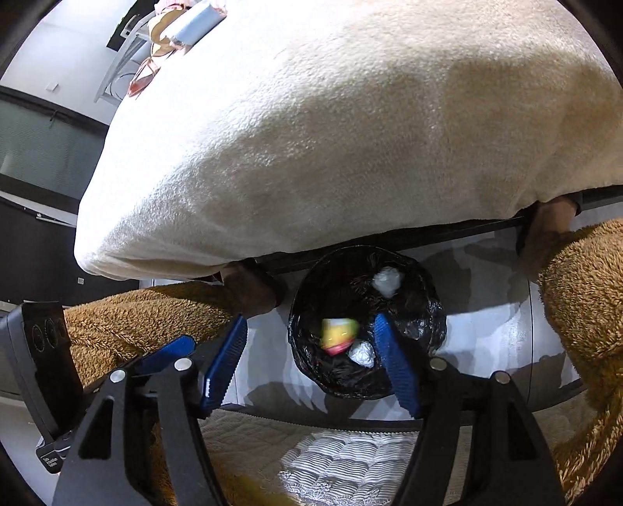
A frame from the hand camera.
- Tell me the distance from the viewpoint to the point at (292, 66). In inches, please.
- Roughly 2.6 in from the viewpoint.
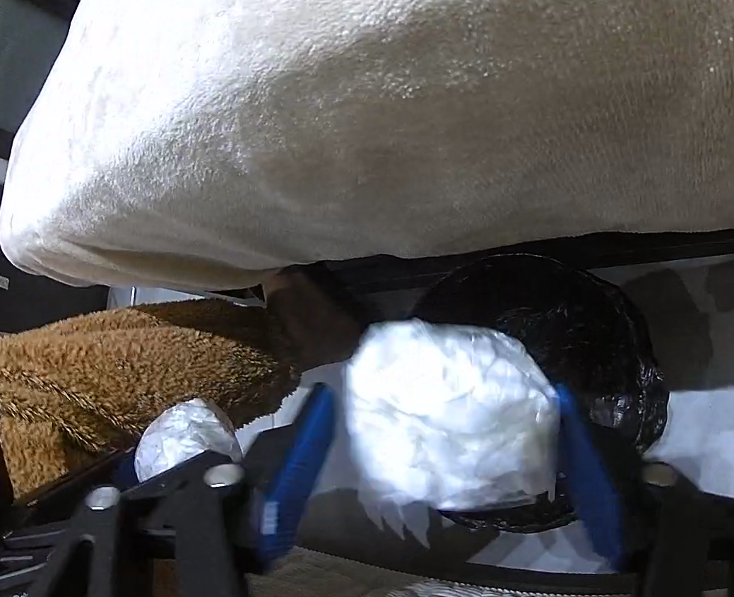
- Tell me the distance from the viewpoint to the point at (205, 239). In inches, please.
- Roughly 8.4 in from the viewpoint.
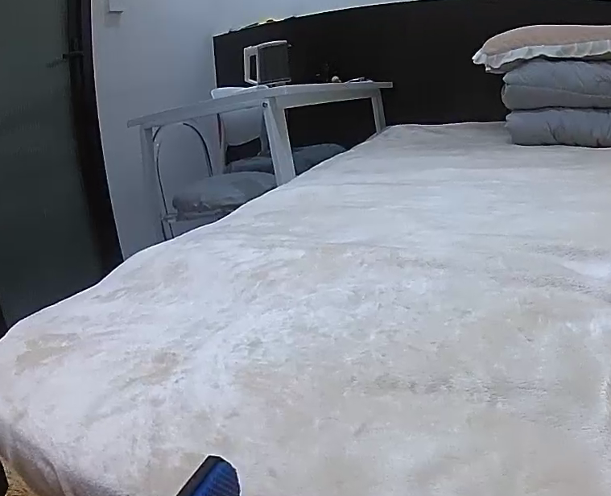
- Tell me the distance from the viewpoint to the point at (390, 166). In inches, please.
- Roughly 46.5 in from the viewpoint.
